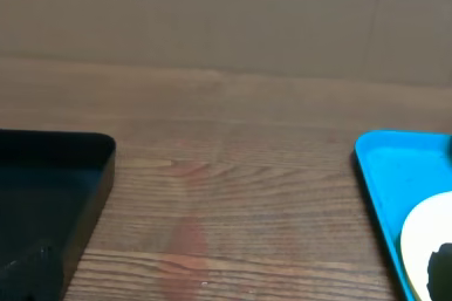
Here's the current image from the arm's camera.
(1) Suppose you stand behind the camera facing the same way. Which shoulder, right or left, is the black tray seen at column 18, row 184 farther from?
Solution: right
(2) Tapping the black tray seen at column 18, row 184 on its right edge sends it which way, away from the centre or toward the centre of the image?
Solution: away from the centre
